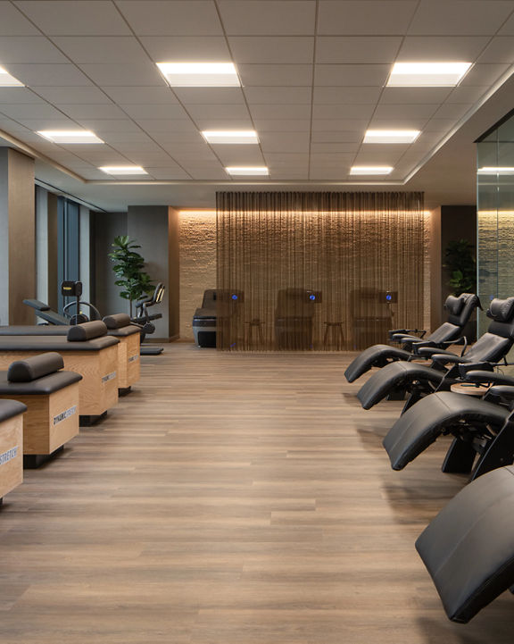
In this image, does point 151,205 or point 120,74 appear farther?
point 151,205

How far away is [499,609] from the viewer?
2.02 metres

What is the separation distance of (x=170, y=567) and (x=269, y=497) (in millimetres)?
945

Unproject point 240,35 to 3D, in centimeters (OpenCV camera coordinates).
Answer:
(-13, -223, 471)

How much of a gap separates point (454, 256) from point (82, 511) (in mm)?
11534

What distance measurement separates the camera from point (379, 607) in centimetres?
201

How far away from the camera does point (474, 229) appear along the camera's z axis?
13.3 metres

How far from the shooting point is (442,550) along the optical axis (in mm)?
1916

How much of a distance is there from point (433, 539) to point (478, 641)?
0.32 meters

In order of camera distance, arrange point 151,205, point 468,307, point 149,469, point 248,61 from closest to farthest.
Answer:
point 149,469, point 248,61, point 468,307, point 151,205

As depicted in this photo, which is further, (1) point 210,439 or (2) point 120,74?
(2) point 120,74

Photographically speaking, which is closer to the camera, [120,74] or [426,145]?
[120,74]

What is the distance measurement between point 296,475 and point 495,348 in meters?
2.24

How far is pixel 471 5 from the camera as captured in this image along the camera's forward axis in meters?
4.21

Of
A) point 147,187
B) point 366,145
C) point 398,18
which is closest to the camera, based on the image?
point 398,18

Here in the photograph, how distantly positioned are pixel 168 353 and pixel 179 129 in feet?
15.4

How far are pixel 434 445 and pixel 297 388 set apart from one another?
2.72 meters

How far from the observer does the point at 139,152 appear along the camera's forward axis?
340 inches

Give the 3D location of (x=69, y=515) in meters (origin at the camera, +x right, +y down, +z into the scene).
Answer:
(-0.90, 0.93, 2.90)

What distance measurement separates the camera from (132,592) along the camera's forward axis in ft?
6.94

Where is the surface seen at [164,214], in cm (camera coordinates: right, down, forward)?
(-200, -231, 1309)

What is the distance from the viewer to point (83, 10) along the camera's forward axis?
4309 millimetres

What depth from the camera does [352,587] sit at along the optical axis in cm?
216
